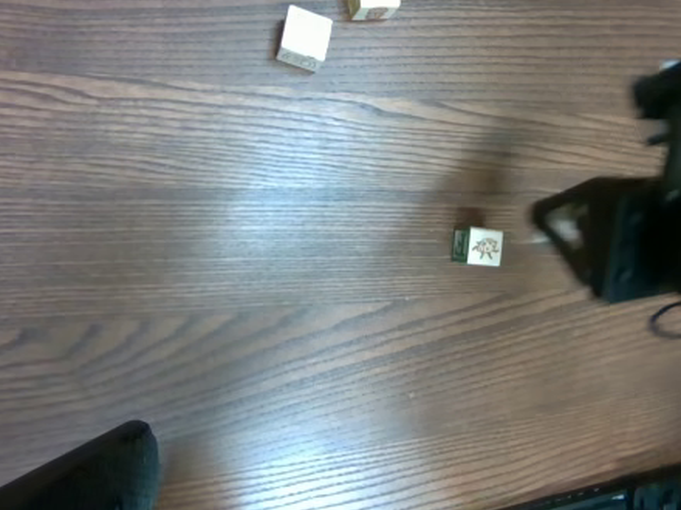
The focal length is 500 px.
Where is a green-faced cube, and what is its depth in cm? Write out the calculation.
Position in the image: (479, 241)
Edge pixels: (452, 246), (502, 246)
Size in the image = 502 - 452 = 50 px
Real size ~ 4.1 cm
Distance from the camera = focal length * real size / size in the image = 500 * 4.1 / 50 = 41.0 cm
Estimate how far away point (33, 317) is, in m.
0.322
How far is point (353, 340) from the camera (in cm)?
40.4
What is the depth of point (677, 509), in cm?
51.7
